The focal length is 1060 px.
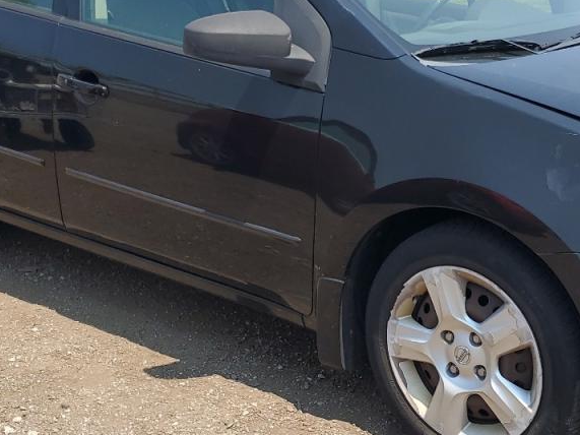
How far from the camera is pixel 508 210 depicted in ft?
9.25

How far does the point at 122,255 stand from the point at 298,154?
1040 millimetres

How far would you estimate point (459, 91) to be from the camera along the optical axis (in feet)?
9.86

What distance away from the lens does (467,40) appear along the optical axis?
3.35 metres

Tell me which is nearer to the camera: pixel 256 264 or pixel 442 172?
pixel 442 172

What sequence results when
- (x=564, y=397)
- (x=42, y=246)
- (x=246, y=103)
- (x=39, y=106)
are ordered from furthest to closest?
(x=42, y=246), (x=39, y=106), (x=246, y=103), (x=564, y=397)

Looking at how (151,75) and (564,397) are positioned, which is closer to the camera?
(564,397)

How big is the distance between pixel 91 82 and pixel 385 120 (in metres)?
1.27

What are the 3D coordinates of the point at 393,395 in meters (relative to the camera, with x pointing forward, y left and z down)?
(3.27, -0.32, 0.54)

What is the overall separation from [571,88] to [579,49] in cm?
50

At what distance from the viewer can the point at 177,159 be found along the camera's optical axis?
3655mm

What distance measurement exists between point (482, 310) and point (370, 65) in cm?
81

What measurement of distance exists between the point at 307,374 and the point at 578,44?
1495mm

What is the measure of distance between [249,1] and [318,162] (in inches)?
26.5

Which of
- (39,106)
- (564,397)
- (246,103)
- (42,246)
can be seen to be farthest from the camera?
(42,246)

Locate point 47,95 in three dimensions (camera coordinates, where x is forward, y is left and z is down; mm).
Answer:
(4049, 898, -459)

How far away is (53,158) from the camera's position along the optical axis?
13.5ft

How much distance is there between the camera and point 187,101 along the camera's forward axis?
11.7ft

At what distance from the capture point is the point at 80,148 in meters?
3.98

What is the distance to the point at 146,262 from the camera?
3958 mm

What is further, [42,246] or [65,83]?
[42,246]

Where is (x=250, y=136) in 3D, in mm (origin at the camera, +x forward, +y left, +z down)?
(3418, 125, -260)

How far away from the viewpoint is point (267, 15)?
130 inches
